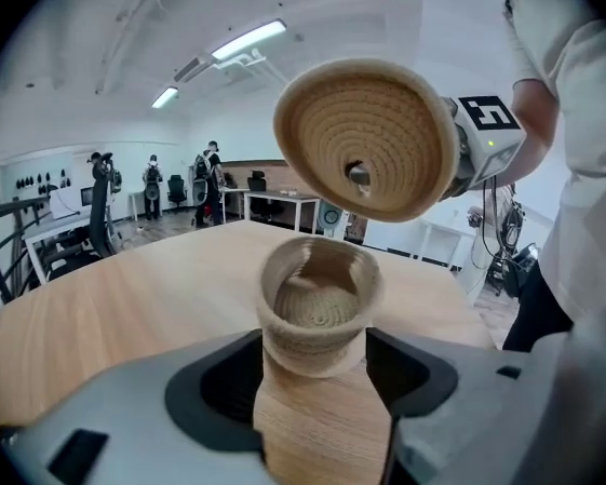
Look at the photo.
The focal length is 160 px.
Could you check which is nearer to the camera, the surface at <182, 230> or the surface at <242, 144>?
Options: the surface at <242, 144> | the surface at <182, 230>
the surface at <182, 230>
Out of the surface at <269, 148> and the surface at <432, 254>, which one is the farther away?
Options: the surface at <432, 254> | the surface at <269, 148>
the surface at <269, 148>
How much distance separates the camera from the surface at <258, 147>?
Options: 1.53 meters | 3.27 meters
3.27 meters
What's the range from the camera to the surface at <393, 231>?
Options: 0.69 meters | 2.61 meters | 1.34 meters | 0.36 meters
2.61 meters
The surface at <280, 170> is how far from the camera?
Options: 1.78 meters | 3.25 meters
3.25 meters
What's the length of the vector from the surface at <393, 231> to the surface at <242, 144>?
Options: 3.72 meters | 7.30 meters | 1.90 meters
3.72 meters
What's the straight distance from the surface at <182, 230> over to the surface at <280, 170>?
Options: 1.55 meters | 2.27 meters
2.27 meters
